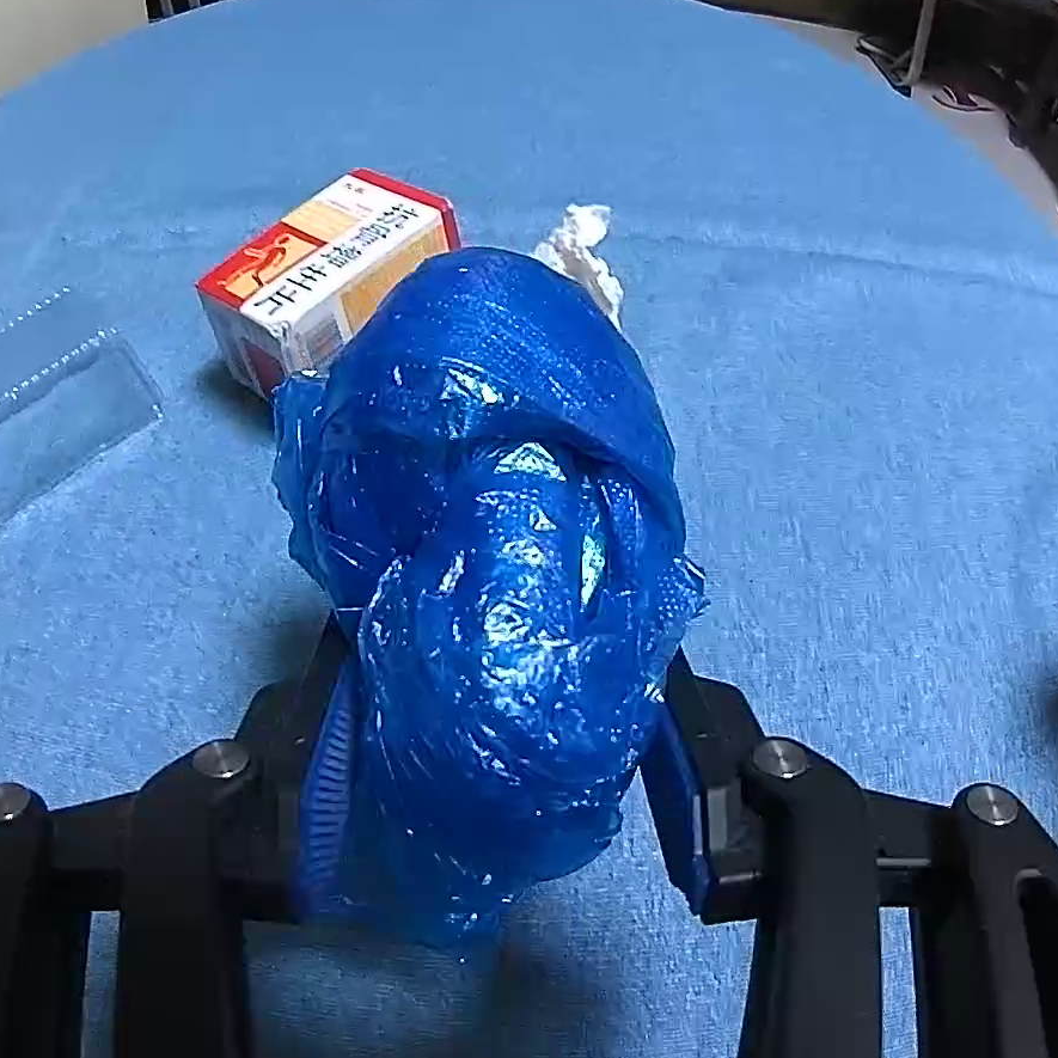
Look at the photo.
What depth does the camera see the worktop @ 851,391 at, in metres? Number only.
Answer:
0.245
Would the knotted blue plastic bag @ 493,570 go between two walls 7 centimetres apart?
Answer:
yep
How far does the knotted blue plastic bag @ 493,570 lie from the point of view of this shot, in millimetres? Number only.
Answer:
87
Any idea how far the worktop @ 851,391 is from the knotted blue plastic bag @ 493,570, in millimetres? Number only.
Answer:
208
